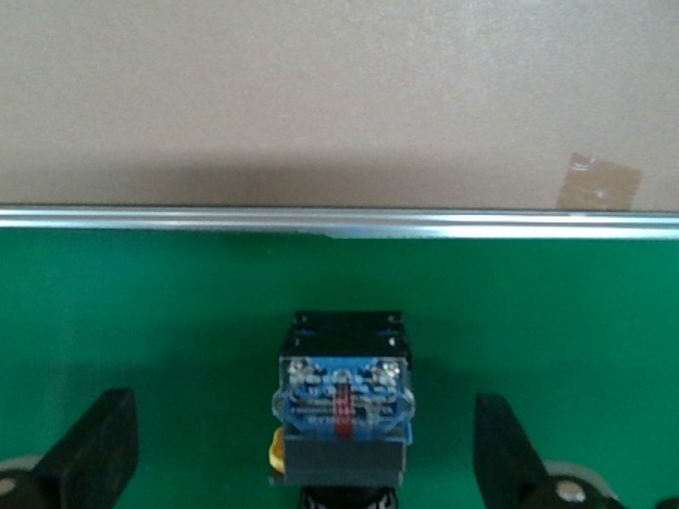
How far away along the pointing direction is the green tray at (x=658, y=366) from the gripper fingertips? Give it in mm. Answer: 27 mm
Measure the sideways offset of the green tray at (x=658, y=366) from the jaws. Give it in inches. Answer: 4.5 in right
